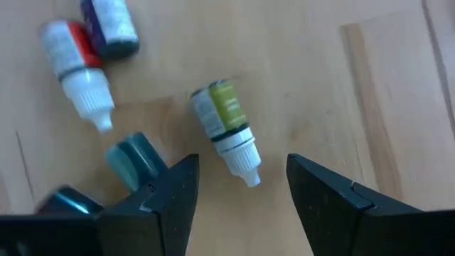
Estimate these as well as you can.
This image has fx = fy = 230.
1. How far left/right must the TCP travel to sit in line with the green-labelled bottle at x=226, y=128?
0.4 in to the left
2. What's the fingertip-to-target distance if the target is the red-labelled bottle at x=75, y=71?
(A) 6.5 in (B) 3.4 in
B
